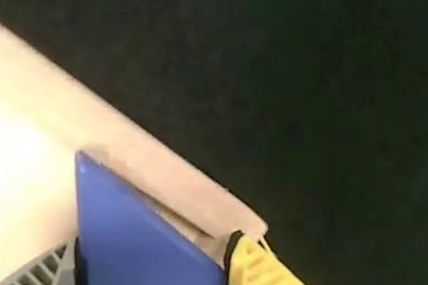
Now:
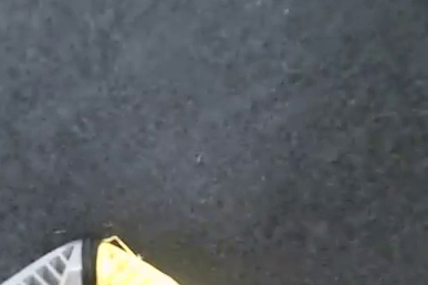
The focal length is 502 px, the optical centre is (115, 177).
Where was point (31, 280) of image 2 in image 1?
on the gripper
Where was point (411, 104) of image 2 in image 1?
out of view
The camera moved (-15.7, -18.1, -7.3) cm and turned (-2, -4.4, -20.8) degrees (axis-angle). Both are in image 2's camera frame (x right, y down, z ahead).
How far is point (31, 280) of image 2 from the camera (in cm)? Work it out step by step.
Same point in image 1: it moves with the camera, so can't triangulate
Depth by eye: about 10.5 cm
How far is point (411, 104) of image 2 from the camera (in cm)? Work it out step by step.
Same point in image 1: out of view, so can't triangulate
Depth by eye: about 9.9 cm
